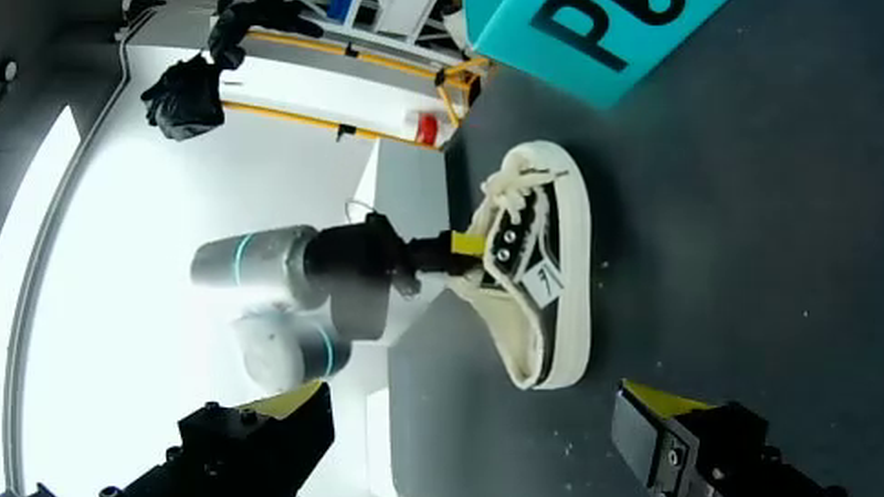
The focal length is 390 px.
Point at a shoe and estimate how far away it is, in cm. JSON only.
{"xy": [528, 291], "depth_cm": 32.7}
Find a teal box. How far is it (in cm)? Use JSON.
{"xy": [556, 22], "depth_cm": 26.4}
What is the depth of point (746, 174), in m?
0.22
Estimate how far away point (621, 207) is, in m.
0.33
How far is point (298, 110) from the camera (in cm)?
208.1
